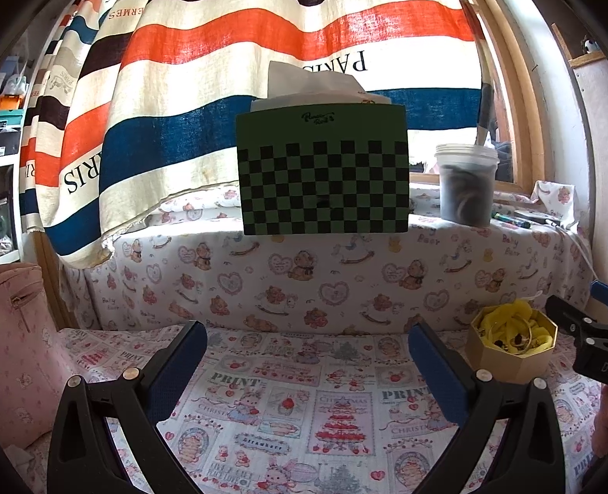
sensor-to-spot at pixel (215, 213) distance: 386 mm.
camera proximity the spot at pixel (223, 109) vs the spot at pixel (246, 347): The spot at pixel (223, 109).
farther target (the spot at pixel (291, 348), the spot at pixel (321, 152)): The spot at pixel (291, 348).
